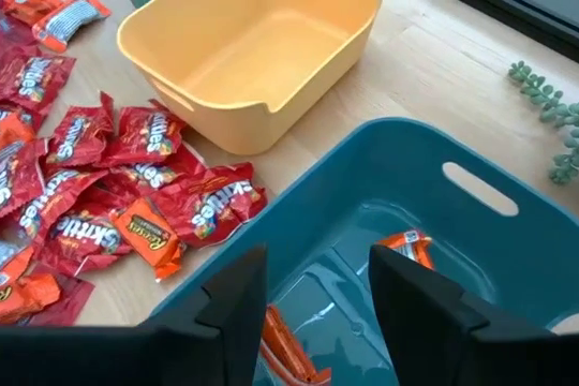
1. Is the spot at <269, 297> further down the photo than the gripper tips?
Yes.
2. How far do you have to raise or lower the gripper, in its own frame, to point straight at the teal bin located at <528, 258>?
For the arm to point straight at the teal bin located at <528, 258>, its up/down shift in gripper coordinates is 4.8 centimeters down.
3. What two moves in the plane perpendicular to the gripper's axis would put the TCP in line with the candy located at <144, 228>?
The alignment correction needed for the candy located at <144, 228> in the gripper's frame is 11.5 centimeters left and 5.5 centimeters down.
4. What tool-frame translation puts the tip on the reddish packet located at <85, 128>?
Estimate: 19.1 centimeters left, 0.4 centimeters up and 21.1 centimeters forward.
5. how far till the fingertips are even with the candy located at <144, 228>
About 13.0 centimeters along the axis.
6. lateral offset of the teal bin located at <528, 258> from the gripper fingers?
About 12.7 centimeters right, I think.
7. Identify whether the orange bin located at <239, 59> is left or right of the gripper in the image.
Pretty sure it's left.
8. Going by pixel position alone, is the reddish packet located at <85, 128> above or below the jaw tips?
The reddish packet located at <85, 128> appears above the jaw tips in the picture.
